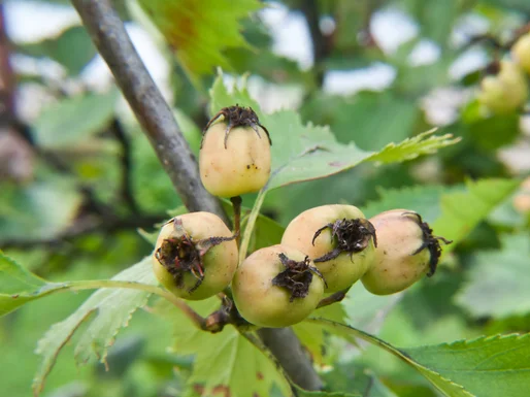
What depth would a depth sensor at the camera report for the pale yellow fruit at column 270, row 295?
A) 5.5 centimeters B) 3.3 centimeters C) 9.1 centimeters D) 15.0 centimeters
D) 15.0 centimeters
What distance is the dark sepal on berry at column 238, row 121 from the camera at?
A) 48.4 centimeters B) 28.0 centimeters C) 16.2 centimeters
C) 16.2 centimeters
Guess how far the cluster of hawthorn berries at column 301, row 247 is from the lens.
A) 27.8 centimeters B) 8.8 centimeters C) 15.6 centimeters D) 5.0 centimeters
C) 15.6 centimeters
